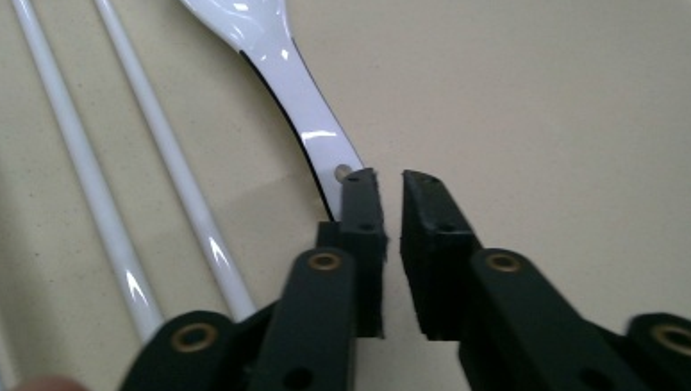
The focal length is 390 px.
In this image, the depth of pixel x=258, y=47 is roughly 13 cm.
The distance of pixel x=499, y=200 from pixel x=238, y=236 is about 9 cm.
The image puts pixel x=595, y=199 at a depth of 15 cm.
From pixel x=174, y=18 to pixel x=31, y=356 it is 10 cm.
Comparing how far pixel x=174, y=18 and pixel x=31, y=356 are from the camera, the farther is pixel x=174, y=18.
The distance between the lens and pixel x=238, y=236 is 11 cm.
The depth of pixel x=681, y=95 is 20 cm.
